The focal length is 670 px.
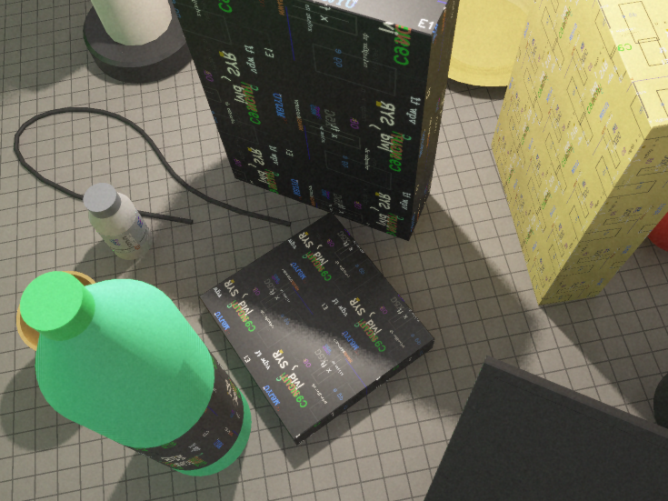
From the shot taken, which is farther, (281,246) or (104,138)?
(104,138)

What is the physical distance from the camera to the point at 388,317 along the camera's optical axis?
0.60m

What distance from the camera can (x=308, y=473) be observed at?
0.57 metres

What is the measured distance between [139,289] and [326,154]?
9.75 inches

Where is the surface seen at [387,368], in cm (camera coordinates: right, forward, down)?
(4.7, 57.7, 10.3)

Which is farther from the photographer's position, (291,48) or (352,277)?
(352,277)

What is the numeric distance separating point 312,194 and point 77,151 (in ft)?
0.90

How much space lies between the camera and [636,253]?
2.109 feet

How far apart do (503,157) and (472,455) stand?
31.6 centimetres

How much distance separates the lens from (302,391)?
0.57 metres

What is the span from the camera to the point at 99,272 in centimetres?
66.4

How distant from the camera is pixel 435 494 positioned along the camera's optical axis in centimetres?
50.5

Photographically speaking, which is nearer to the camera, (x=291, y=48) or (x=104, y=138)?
(x=291, y=48)

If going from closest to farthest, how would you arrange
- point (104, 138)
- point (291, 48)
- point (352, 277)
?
point (291, 48) < point (352, 277) < point (104, 138)

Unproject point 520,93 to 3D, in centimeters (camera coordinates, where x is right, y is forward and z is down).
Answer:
(16.3, 58.4, -13.7)

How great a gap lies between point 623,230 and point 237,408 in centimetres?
32.6

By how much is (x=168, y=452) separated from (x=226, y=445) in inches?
3.07

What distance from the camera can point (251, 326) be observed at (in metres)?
0.60

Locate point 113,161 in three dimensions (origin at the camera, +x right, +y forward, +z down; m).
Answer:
(-0.240, 0.720, -0.097)

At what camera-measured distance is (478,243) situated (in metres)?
0.66

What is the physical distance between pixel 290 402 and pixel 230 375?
2.91 inches

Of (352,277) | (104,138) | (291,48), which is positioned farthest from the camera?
(104,138)

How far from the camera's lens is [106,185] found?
0.60 meters
